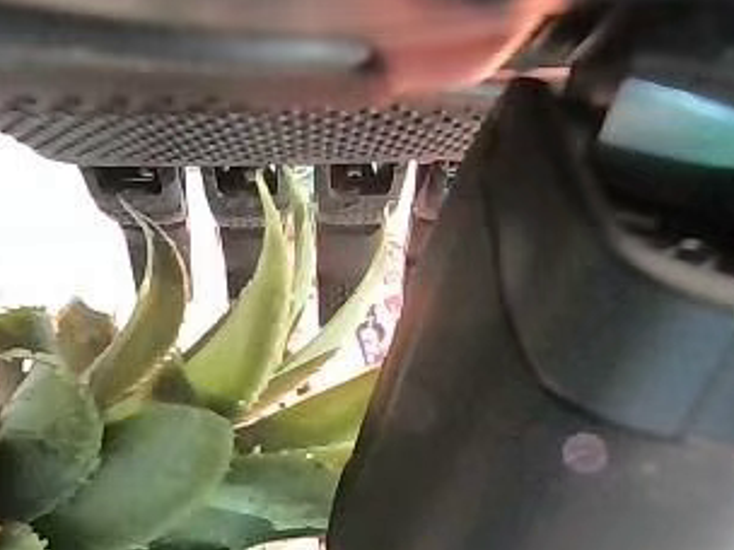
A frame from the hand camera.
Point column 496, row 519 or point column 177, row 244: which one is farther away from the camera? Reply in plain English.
That's point column 177, row 244.

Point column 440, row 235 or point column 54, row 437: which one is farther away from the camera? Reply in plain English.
That's point column 54, row 437.

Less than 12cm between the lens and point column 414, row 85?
Yes.

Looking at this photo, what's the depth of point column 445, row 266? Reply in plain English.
It's about 6.3cm away.

